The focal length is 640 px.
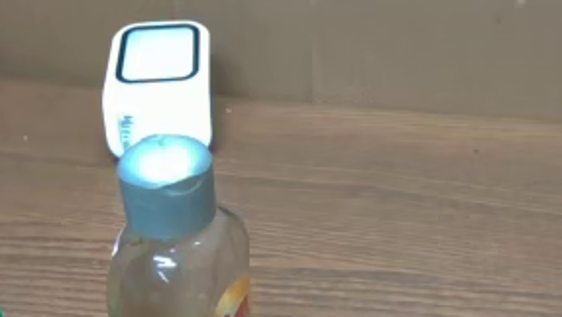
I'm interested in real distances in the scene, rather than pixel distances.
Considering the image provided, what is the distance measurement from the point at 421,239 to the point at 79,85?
0.46 metres

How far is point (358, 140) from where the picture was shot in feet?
1.90

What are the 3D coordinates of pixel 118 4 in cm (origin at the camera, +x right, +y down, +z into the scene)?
(-17.2, -16.4, 68.1)

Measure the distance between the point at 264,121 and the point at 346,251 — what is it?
0.725 ft

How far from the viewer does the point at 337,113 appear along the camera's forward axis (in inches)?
24.99

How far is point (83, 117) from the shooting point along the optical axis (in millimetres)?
648

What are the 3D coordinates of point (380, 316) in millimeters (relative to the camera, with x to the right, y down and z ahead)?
(59, 92, 376)

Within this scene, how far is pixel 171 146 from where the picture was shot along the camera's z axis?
8.56 inches

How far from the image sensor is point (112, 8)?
685 mm

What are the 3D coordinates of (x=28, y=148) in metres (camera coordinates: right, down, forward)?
(-0.229, -0.010, 0.588)

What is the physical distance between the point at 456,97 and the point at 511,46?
0.07 meters

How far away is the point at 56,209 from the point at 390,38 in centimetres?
33.4

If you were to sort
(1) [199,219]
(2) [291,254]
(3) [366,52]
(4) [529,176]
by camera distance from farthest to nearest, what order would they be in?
(3) [366,52] > (4) [529,176] > (2) [291,254] > (1) [199,219]

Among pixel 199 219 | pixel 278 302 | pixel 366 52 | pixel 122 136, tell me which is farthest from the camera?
pixel 366 52

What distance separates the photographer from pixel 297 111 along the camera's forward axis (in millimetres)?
643

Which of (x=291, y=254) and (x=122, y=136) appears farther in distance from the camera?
(x=122, y=136)

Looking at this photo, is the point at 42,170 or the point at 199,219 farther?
the point at 42,170

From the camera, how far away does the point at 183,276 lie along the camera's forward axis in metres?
0.21

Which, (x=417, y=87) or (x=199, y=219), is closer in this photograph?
(x=199, y=219)

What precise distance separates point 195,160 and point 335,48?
1.426 feet

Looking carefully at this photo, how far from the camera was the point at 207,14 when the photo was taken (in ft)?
2.14

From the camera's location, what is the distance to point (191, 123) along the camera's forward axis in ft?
1.78

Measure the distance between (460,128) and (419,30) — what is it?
100 mm
